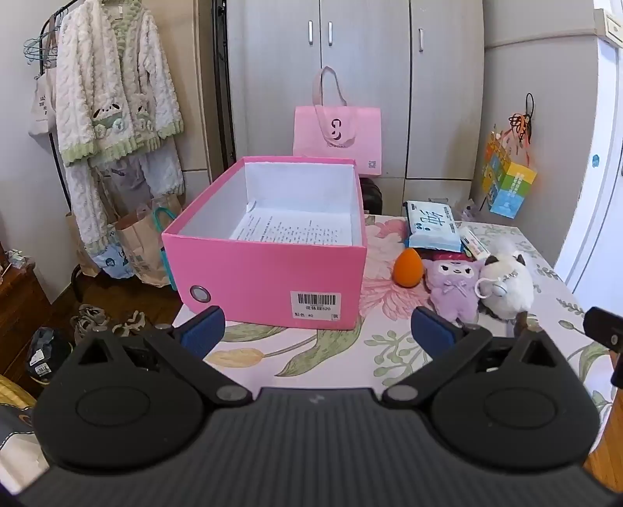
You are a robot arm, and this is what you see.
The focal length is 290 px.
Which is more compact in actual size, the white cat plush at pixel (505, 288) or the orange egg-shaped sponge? the orange egg-shaped sponge
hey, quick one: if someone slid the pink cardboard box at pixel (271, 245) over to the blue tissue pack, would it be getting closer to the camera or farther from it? farther
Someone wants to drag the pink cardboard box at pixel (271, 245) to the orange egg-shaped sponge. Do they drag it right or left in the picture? right
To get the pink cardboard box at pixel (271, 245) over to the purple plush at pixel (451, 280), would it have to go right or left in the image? right
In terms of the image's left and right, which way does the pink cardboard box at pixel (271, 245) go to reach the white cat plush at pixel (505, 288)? right
